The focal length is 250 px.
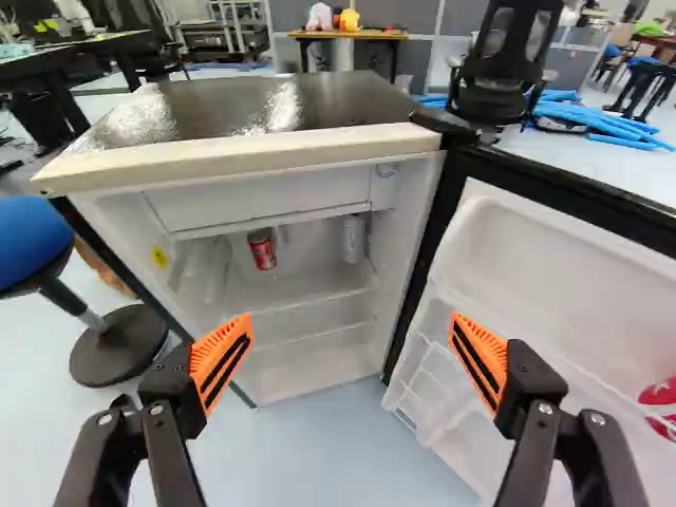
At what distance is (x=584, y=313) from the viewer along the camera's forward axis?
0.885 feet

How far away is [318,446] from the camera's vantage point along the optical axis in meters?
0.74

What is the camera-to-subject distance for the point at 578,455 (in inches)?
3.95

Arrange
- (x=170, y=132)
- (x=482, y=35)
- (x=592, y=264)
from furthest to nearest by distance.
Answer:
(x=482, y=35) > (x=170, y=132) > (x=592, y=264)

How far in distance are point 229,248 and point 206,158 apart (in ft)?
1.70

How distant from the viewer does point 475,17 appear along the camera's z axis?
2298mm

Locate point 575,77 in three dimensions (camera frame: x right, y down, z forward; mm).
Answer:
(2443, -2019, 2621)

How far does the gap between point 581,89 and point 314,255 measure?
3.79m

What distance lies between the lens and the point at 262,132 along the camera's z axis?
291 mm

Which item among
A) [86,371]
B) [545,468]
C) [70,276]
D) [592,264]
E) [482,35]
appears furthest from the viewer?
[482,35]

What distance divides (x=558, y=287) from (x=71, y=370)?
1291mm

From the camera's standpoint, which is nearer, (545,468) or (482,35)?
(545,468)

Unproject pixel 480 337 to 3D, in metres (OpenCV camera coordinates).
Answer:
(0.076, 0.042, 0.145)

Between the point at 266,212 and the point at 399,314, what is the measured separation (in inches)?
14.88

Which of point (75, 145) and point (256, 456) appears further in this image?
point (256, 456)

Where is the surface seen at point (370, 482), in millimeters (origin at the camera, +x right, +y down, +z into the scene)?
(58, 598, 683)

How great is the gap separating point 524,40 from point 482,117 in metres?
0.44

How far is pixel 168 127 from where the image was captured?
0.30 metres

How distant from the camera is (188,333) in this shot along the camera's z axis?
44.1cm

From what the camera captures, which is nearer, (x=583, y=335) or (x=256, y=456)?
(x=583, y=335)

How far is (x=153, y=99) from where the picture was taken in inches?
14.74

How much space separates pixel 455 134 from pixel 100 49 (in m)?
2.07

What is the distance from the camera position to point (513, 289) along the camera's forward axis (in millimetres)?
322
